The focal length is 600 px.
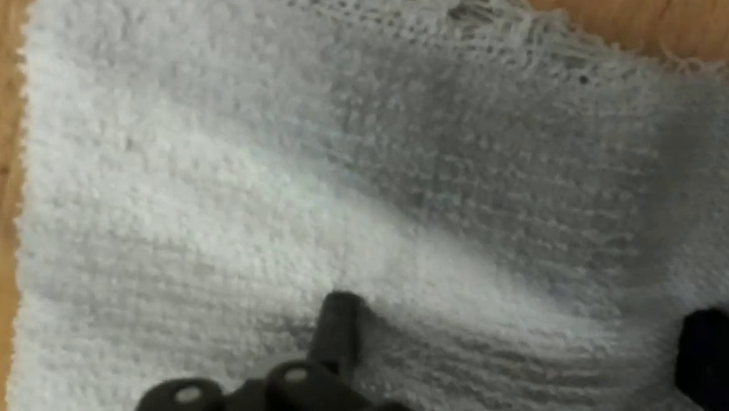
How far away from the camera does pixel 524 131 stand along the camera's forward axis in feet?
0.454

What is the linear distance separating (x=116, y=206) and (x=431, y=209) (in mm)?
81

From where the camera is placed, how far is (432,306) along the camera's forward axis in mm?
147

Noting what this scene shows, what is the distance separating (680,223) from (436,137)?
60 millimetres

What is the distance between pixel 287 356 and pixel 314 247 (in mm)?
30

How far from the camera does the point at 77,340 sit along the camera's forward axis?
0.166 meters

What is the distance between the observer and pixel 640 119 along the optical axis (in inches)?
5.24

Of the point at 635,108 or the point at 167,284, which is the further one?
the point at 167,284

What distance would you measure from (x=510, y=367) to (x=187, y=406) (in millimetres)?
79

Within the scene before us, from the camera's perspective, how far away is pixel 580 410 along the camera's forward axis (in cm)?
14.5

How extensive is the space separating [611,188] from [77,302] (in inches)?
5.44

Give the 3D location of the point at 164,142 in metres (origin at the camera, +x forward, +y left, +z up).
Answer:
(0.153, 0.049, 0.015)

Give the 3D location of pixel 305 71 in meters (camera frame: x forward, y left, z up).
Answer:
(0.142, 0.013, 0.031)

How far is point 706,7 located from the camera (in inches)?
5.31

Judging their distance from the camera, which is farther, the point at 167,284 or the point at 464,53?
the point at 167,284

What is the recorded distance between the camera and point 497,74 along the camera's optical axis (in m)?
0.140

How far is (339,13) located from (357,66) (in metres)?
0.013

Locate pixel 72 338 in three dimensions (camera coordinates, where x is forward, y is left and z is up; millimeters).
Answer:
(167, 78, -36)

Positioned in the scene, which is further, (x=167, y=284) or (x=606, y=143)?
(x=167, y=284)

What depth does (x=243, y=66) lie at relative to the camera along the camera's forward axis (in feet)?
0.475

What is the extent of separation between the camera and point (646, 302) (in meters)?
0.135
